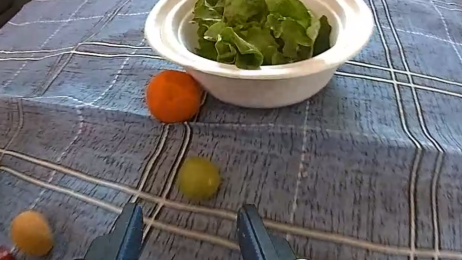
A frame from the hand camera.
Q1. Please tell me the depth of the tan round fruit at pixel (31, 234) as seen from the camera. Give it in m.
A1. 0.140 meters

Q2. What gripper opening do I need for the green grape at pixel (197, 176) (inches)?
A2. 0.9 inches

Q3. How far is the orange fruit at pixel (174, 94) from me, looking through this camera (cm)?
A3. 17.6 centimeters

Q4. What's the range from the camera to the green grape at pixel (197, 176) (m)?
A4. 0.148 meters

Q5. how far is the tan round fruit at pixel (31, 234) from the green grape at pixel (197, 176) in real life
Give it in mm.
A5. 99 millimeters

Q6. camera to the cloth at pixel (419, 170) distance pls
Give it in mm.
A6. 128 millimeters

